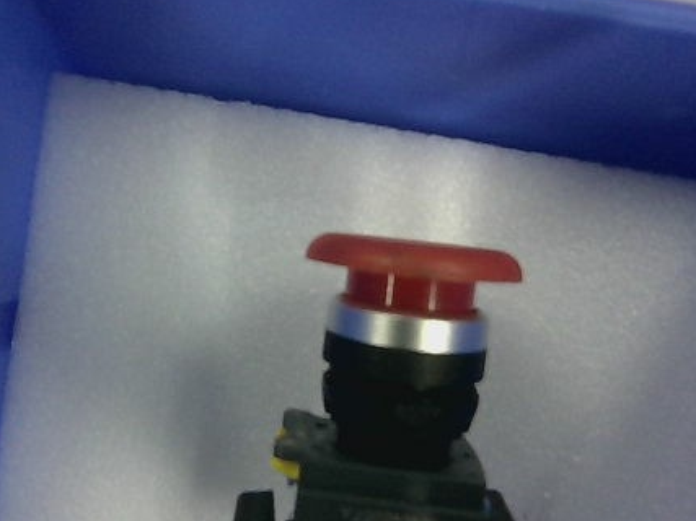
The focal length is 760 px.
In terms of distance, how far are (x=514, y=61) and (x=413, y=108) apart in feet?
0.087

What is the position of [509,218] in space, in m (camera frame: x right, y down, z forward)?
(0.036, -0.009, 0.171)

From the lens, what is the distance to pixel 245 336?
174 mm

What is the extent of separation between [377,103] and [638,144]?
0.182 ft

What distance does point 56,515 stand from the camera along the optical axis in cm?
17.6

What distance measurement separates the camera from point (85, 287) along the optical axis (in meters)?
0.173

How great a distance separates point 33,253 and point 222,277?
44 mm

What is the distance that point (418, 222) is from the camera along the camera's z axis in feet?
0.565

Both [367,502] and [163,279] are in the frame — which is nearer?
[367,502]

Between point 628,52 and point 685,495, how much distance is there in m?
0.099

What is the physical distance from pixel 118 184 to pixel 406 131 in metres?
0.067

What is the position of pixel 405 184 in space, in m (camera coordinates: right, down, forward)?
(0.013, -0.017, 0.171)

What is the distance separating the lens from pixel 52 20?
154mm

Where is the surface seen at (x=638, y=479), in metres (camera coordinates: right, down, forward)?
(0.065, 0.049, 0.172)

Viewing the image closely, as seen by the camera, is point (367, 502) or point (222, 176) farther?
point (222, 176)

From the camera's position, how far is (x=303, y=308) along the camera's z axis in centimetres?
17.3

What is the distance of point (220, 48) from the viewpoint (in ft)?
0.508

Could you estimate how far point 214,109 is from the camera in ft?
0.562

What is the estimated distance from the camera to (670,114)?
152 mm

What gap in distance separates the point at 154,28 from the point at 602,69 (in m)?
0.087
